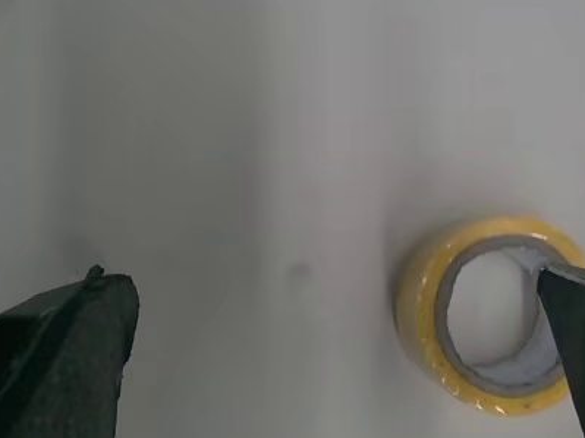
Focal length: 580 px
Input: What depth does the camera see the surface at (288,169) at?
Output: 141 mm
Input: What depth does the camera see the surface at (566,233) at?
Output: 147 mm
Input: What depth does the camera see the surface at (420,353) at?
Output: 130 mm
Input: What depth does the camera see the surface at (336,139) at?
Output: 143 mm
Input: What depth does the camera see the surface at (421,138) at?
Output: 146 mm
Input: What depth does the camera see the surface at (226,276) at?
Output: 137 mm
